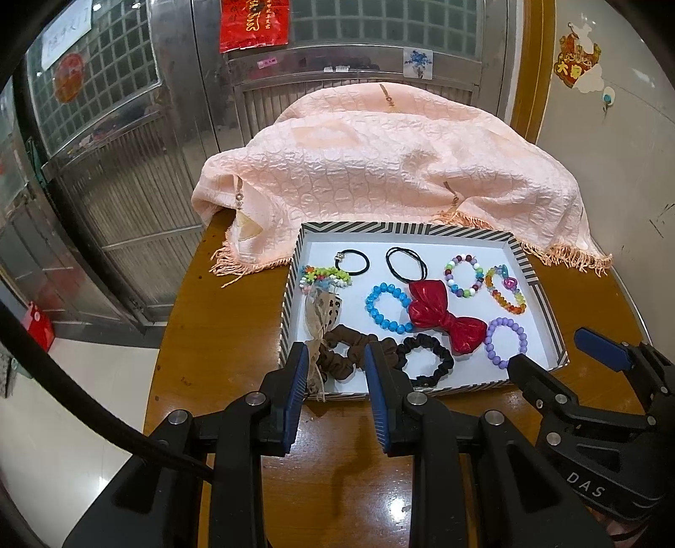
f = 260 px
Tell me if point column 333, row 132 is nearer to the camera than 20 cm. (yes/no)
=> No
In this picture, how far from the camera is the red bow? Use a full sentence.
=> The depth of the red bow is 26.7 cm.
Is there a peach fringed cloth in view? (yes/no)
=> Yes
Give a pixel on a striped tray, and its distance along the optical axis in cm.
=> column 405, row 228, 35.3 cm
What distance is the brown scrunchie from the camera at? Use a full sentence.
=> The z-distance from the camera to the brown scrunchie is 23.8 cm.
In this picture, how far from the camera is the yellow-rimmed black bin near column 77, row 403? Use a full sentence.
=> I'd need a view that shows the yellow-rimmed black bin, and this one doesn't.
